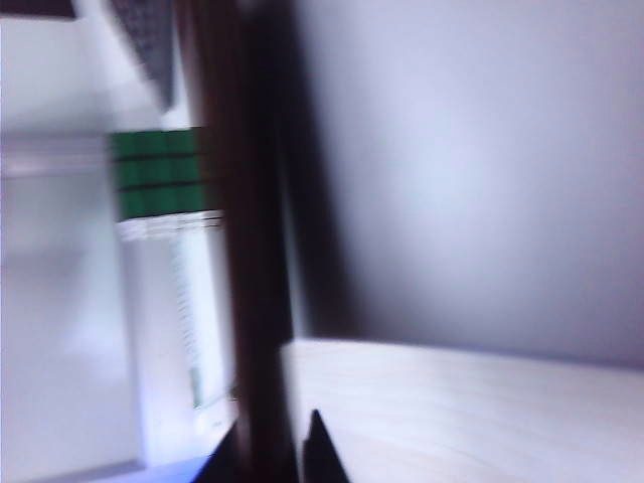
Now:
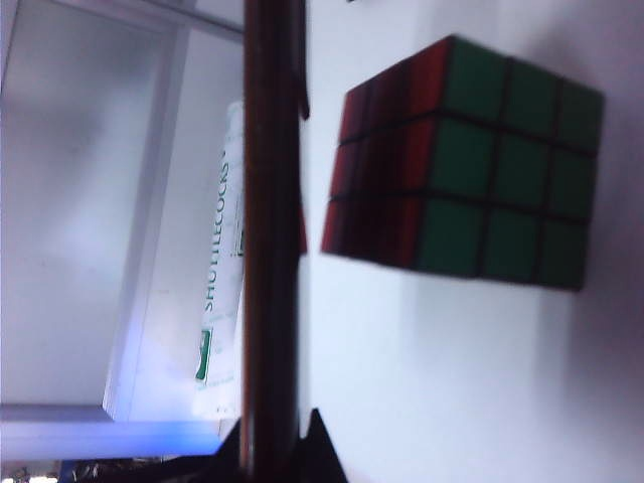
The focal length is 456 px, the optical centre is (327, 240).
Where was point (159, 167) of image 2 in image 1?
[131, 264]
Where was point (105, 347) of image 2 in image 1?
[127, 414]
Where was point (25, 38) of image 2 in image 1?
[11, 206]
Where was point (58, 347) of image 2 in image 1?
[91, 424]
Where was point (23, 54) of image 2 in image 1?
[12, 218]
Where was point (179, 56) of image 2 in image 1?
hidden
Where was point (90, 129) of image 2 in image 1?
[74, 254]
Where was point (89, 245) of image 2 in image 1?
[94, 339]
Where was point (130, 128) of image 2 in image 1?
[103, 243]
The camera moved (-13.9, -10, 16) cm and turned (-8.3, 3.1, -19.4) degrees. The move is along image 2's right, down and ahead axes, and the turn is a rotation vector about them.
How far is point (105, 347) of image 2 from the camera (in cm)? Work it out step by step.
Same point in image 1: (127, 414)
Lens distortion: small
With the camera's turn undone = (127, 414) rotated by (8.3, -3.1, 19.4) degrees = (69, 268)
Shift in y = 268 - 347 = -79 px
Pixels from centre = 268 - 240 = 28 px
Depth = (focal length · move down - pixels from centre · move ahead) / shift = (456 · (-10) - 28 · 16) / (-79) = (-4560 - 448) / (-79) = -5008 / (-79) = 63.4 cm
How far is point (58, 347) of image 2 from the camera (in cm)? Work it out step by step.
Same point in image 1: (91, 424)
Lens distortion: small
With the camera's turn undone = (91, 424) rotated by (8.3, -3.1, 19.4) degrees = (31, 266)
Shift in y = 266 - 347 = -81 px
Pixels from centre = 266 - 240 = 26 px
Depth = (focal length · move down - pixels from centre · move ahead) / shift = (456 · (-10) - 26 · 16) / (-81) = (-4560 - 416) / (-81) = -4976 / (-81) = 61.4 cm
